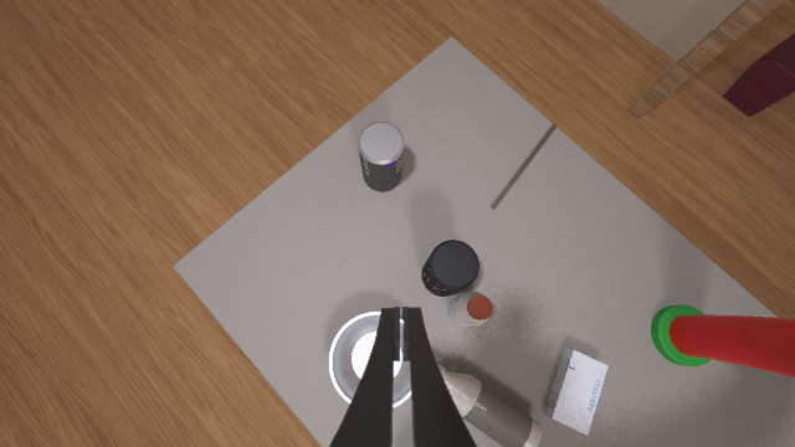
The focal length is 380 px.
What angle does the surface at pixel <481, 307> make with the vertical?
90 deg
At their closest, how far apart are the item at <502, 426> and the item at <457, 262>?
3.8 inches
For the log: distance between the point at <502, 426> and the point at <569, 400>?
4.4 inches
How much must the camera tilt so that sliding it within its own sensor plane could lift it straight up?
75 deg
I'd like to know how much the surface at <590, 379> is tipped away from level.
0 deg
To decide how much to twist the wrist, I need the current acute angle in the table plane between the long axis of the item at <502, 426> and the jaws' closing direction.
34 deg
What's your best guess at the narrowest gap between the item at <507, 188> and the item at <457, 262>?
4.3 inches
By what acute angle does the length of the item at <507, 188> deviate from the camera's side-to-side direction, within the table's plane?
52 deg
